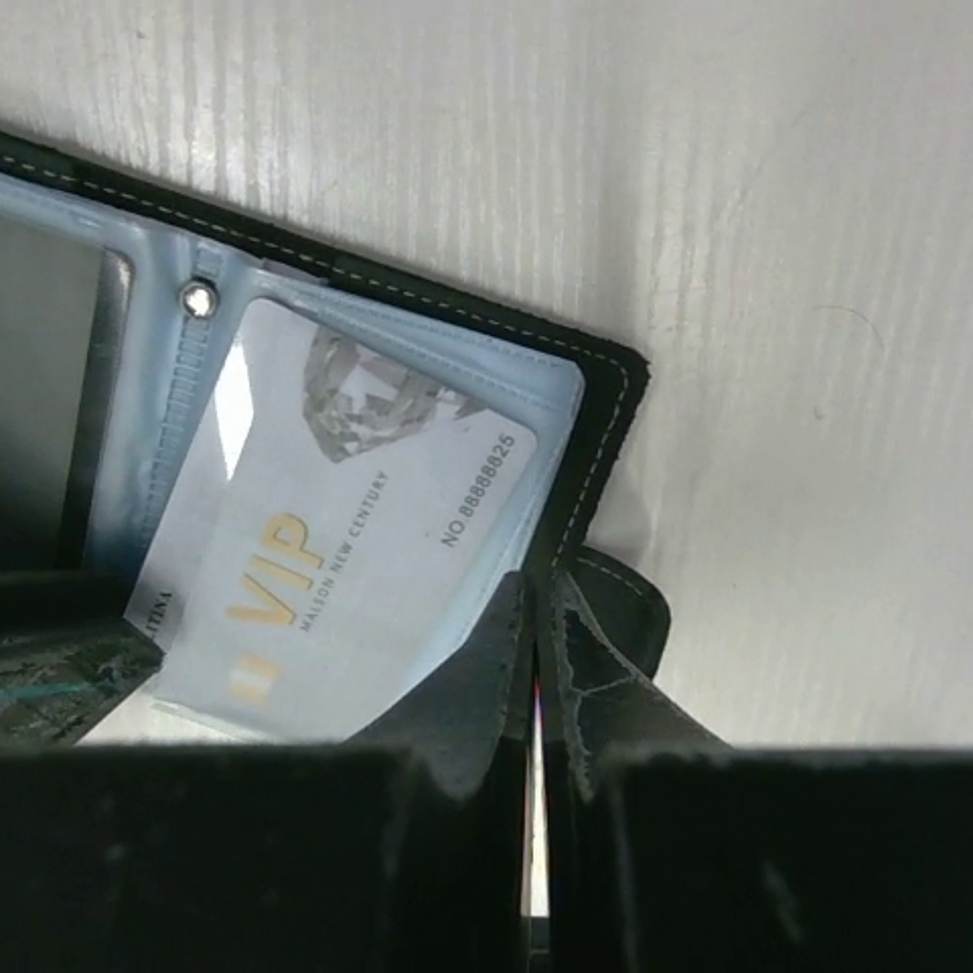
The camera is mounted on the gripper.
remaining stroke from fingertips to the card at pixel (355, 467) = 2 centimetres
end effector lateral offset to the card at pixel (355, 467) = left 3 centimetres
